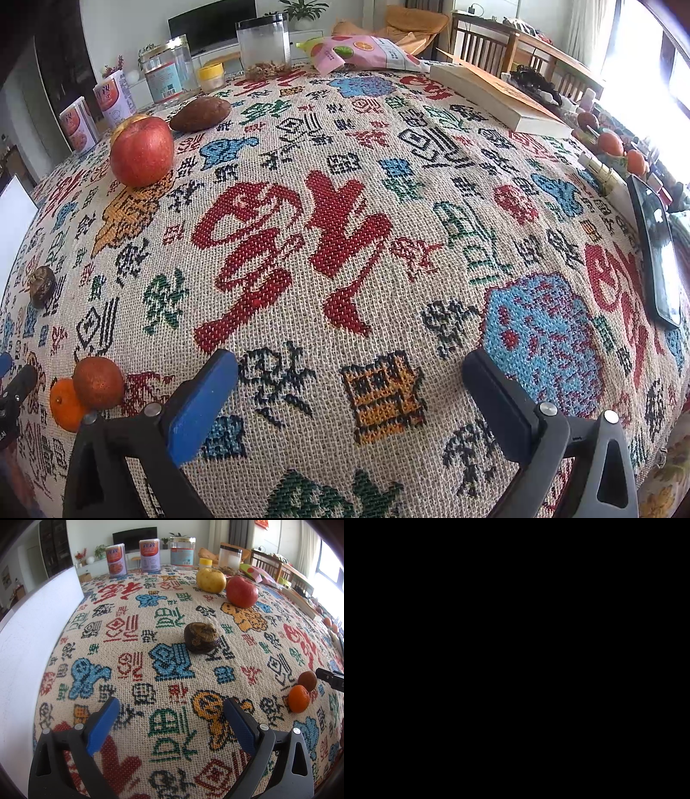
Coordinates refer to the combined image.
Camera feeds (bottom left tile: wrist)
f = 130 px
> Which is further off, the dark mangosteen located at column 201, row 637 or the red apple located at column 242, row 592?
The red apple.
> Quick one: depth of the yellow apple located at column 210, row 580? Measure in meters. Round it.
~0.22 m.
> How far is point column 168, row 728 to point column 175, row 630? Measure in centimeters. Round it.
~12 cm.
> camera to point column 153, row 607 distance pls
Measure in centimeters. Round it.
~21 cm.
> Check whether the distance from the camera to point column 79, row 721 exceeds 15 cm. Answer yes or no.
No.
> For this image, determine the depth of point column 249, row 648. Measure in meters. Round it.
~0.15 m.
